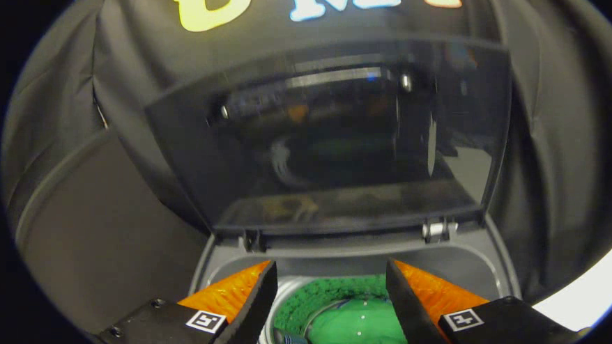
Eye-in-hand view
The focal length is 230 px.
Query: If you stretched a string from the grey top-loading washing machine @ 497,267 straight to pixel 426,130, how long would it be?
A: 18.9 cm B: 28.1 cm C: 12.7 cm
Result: A
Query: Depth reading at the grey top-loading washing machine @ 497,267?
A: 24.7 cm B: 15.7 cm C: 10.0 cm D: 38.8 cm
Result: B
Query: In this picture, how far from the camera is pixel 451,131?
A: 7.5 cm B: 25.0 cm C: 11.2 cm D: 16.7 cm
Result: D
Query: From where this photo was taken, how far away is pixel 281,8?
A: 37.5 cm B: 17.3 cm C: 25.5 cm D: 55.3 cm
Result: D
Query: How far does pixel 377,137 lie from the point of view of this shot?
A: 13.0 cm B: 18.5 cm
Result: B
